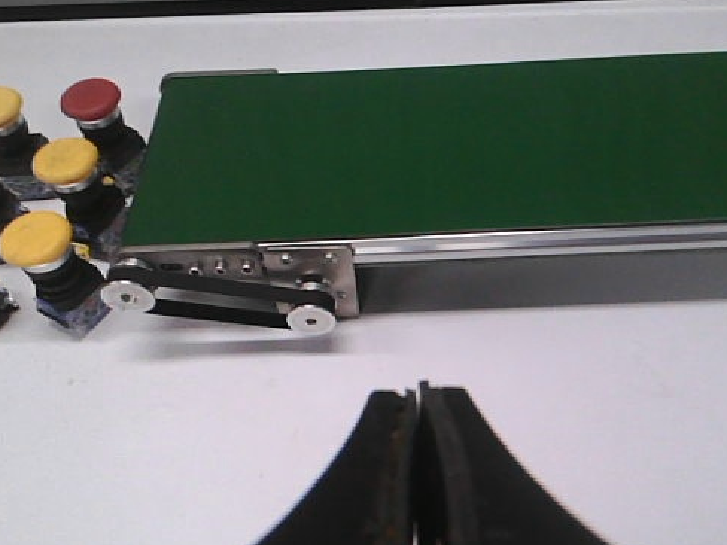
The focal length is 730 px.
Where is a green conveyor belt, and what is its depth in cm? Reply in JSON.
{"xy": [726, 134], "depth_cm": 44.0}
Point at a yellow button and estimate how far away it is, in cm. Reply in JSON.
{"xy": [36, 238], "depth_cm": 40.2}
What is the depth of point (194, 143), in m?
0.45
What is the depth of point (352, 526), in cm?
7.7
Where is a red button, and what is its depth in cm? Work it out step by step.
Location: (90, 100)
Endpoints: (61, 99), (119, 99)
Size in the image = 119 - 61 = 58 px
Physical size ~ 3.7 cm
Distance = focal length * physical size / size in the image = 730 * 3.7 / 58 = 46.6 cm
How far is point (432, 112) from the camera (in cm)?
46.4
